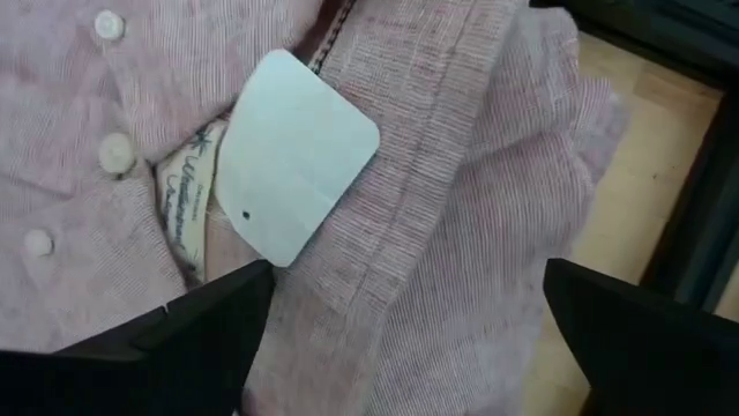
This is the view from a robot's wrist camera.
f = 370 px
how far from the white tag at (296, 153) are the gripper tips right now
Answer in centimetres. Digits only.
4.7

